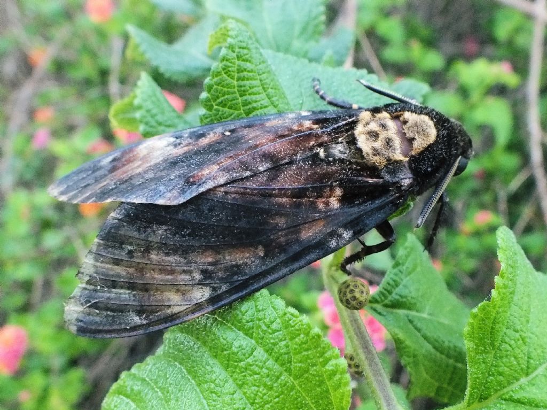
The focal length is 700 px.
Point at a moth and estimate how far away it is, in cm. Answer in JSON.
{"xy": [249, 204], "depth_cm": 10.4}
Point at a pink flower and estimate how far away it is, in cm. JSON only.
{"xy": [337, 326], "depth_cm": 13.4}
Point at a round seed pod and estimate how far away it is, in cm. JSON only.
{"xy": [354, 293], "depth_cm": 10.0}
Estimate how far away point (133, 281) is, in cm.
9.9
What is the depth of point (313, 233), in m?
0.11
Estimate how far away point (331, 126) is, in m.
0.11
